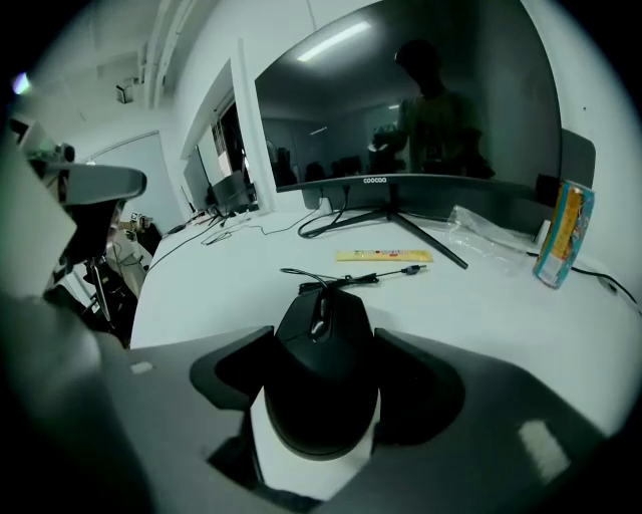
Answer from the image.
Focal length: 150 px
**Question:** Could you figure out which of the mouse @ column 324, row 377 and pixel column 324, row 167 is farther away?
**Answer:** Pixel column 324, row 167.

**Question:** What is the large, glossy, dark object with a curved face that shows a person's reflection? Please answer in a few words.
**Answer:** A curved monitor

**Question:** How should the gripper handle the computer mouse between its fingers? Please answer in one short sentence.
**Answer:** It should hold the mouse gently by its sides and avoid pulling on its cable.

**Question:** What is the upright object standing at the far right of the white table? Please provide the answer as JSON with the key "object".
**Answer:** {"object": "drink can"}

